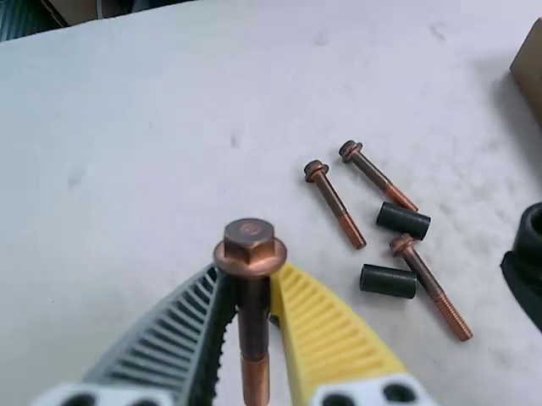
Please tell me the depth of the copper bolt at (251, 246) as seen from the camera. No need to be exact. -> Close to 11 cm.
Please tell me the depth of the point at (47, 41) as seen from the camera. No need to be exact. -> Close to 43 cm.
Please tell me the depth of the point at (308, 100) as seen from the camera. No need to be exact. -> Close to 34 cm.
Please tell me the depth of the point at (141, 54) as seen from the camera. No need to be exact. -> Close to 40 cm.
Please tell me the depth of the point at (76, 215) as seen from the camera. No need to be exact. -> Close to 31 cm.
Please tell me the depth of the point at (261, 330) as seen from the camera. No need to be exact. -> Close to 13 cm.
